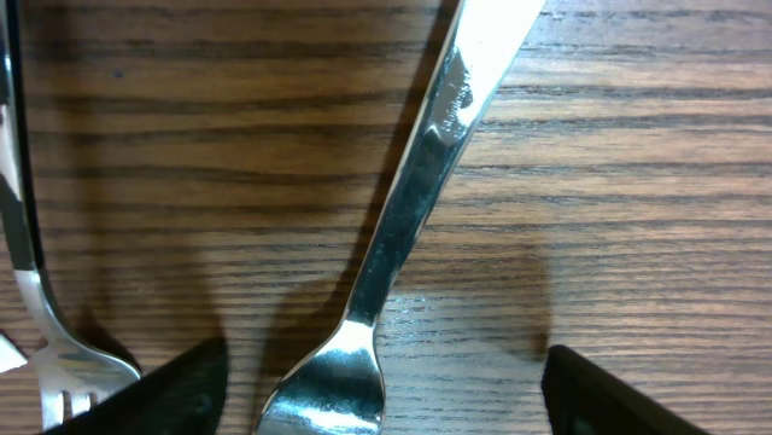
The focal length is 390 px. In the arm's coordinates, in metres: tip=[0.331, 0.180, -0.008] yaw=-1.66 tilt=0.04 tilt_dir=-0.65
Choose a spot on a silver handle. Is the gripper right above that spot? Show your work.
Silver handle: pixel (491, 22)
Spot straight below the gripper: (382, 357)
Error right in the image ~ 0.018 m
Error up in the image ~ 0.073 m
Image right, in the arm's axes = (cos(yaw), sin(yaw)) = (cos(-1.66), sin(-1.66)) = (-0.089, -0.996)
Image up, in the arm's axes = (-sin(yaw), cos(yaw)) = (0.996, -0.089)
Move = error right * image right + error up * image up = 0.018 * (-0.089, -0.996) + 0.073 * (0.996, -0.089) = (0.071, -0.024) m
Goal = tip + move = (0.331, 0.180) + (0.071, -0.024) = (0.402, 0.156) m
Distance to move = sqrt(0.071**2 + (-0.024)**2) = 0.075 m
Lined up (within 0.02 m)? 0.075 >= 0.02, so no
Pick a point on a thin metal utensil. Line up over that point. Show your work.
Thin metal utensil: pixel (328, 398)
Spot straight below the gripper: (382, 357)
Error right in the image ~ -0.011 m
Error up in the image ~ 0.002 m
Image right, in the arm's axes = (cos(yaw), sin(yaw)) = (cos(-1.66), sin(-1.66)) = (-0.089, -0.996)
Image up, in the arm's axes = (-sin(yaw), cos(yaw)) = (0.996, -0.089)
Move = error right * image right + error up * image up = -0.011 * (-0.089, -0.996) + 0.002 * (0.996, -0.089) = (0.003, 0.011) m
Goal = tip + move = (0.331, 0.180) + (0.003, 0.011) = (0.334, 0.191) m
Distance to move = sqrt(0.003**2 + 0.011**2) = 0.011 m
Lined up already (within 0.02 m)? 0.011 < 0.02, so yes
